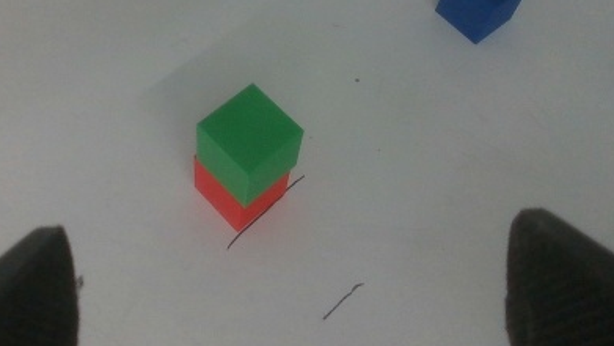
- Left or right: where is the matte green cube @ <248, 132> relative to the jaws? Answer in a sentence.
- Relative to my fingers, the matte green cube @ <248, 132> is on my left.
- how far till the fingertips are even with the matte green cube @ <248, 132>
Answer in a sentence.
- Measured along the approach axis, the fingertips are short of the matte green cube @ <248, 132> by 31 cm.
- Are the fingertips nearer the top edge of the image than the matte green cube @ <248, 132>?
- No.
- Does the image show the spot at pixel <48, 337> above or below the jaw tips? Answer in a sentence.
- The spot at pixel <48, 337> appears below the jaw tips in the image.
